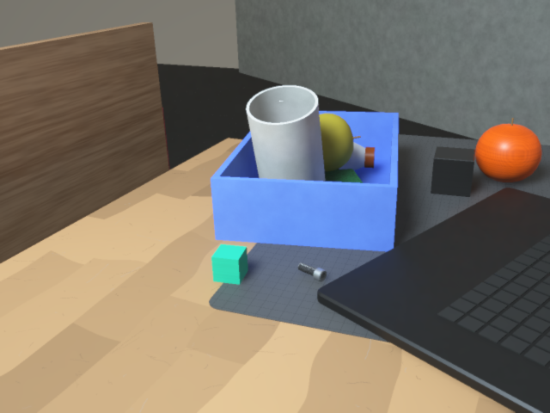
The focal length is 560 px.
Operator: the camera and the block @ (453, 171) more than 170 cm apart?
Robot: No.
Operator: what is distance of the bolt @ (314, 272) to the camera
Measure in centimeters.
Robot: Depth: 55.6 cm.
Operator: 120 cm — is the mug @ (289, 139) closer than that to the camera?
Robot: Yes.
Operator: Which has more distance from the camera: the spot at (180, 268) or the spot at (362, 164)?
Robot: The spot at (362, 164) is more distant.
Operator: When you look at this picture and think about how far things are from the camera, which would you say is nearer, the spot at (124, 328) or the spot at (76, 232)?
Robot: The spot at (124, 328) is closer.
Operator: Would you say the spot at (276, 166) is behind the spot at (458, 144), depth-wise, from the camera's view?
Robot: No.
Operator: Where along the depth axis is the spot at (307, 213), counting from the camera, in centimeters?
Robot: The spot at (307, 213) sits about 61.2 cm away.
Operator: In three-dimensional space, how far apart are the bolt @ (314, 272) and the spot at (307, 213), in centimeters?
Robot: Around 7.9 cm.
